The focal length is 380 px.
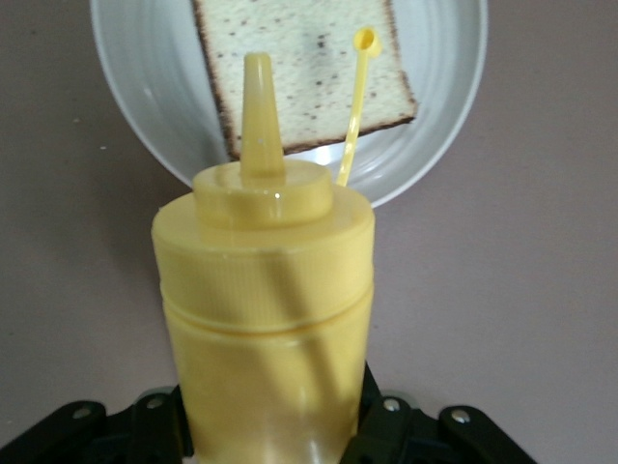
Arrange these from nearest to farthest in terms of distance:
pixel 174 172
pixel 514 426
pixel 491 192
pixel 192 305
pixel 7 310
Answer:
pixel 192 305, pixel 174 172, pixel 7 310, pixel 491 192, pixel 514 426

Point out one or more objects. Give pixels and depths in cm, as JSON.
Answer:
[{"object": "thin yellow tether", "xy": [354, 111], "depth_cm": 20.7}]

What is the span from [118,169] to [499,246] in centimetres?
24.7

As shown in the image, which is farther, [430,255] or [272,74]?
[430,255]

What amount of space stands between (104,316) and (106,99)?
124 millimetres

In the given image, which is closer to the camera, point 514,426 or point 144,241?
point 144,241

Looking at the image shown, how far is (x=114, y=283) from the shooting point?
0.713ft

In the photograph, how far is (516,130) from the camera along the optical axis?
0.245 meters

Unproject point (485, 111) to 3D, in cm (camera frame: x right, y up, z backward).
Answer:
(11.2, 7.9, -23.9)

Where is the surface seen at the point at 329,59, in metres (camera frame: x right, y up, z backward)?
(0.010, 0.094, -0.201)

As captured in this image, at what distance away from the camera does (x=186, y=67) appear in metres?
0.195

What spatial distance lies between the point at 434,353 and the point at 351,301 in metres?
0.192

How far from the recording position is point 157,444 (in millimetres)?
90

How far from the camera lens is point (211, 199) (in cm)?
8.6

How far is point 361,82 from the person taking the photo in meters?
0.205

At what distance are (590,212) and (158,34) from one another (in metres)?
0.300

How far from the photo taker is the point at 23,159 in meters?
0.199

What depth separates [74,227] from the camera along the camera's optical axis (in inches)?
8.21
